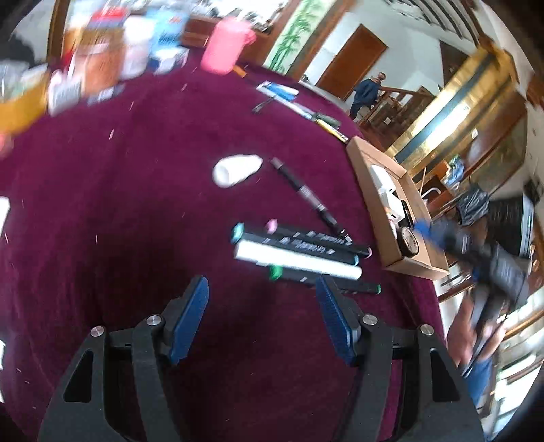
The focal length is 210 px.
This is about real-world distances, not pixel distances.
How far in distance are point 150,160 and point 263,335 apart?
18.9cm

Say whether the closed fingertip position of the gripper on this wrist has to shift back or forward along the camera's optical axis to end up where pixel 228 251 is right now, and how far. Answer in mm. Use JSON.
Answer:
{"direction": "forward", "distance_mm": 40}

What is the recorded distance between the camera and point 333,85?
3949 millimetres

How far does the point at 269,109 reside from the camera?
360 millimetres

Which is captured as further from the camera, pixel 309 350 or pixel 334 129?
pixel 334 129

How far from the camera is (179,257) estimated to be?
149 mm

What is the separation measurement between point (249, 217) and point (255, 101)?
27.7 centimetres

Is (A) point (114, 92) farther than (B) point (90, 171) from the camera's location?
Yes

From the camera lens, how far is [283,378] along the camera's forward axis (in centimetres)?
12.9

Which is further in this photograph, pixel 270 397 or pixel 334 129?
pixel 334 129

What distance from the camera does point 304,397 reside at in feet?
0.409

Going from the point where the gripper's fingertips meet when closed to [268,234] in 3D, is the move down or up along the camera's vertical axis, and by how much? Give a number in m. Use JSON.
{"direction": "up", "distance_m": 0.025}

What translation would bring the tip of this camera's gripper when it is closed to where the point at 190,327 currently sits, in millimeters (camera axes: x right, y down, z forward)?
(-32, 13, -45)

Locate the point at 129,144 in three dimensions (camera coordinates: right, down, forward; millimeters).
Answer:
(-139, -83, 179)

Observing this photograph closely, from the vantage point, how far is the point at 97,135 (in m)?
0.164

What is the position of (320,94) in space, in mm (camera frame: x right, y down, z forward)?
(197, -429, 586)

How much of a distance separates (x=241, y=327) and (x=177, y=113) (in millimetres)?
262

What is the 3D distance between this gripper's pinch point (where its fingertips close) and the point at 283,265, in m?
0.047

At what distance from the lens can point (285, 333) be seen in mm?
152

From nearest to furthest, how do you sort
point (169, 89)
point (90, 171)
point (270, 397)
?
point (270, 397) < point (90, 171) < point (169, 89)

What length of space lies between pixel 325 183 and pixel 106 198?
27.6 centimetres

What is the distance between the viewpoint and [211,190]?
0.196 meters

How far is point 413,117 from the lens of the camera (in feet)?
8.147

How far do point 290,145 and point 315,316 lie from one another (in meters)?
0.248

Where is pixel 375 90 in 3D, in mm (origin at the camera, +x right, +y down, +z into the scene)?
(1654, -1918, 2261)

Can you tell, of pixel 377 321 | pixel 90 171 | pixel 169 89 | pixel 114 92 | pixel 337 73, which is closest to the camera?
pixel 377 321

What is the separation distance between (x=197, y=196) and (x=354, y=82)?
5433 millimetres
